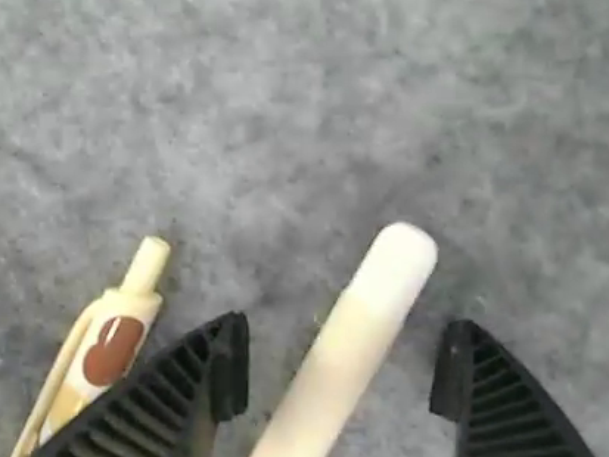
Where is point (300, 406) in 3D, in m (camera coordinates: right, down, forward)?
(-0.001, 0.032, 0.122)

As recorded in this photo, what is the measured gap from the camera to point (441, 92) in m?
0.118

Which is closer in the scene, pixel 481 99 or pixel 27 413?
pixel 481 99

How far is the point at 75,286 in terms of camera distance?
0.134 m

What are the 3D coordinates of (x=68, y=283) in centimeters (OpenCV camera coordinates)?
(-4.8, 1.1, 13.5)

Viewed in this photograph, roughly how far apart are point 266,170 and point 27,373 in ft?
0.217

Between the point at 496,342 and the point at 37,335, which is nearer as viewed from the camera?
the point at 496,342

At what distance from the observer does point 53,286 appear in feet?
0.444

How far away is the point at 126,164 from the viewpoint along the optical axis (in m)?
0.130

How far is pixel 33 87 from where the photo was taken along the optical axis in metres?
0.132

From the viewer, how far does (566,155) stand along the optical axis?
0.115 meters

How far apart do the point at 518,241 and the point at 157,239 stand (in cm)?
6.7

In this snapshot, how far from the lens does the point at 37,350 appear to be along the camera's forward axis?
0.137 meters

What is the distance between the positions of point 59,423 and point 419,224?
0.256 feet

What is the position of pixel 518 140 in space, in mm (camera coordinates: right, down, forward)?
(37, -15, 116)

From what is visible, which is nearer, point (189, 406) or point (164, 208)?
point (189, 406)

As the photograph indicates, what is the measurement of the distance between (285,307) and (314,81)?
0.140ft

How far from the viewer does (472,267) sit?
12.0 centimetres

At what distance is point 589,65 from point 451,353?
5.4cm

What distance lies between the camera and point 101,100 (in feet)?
0.425

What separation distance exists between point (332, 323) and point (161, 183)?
0.043 metres
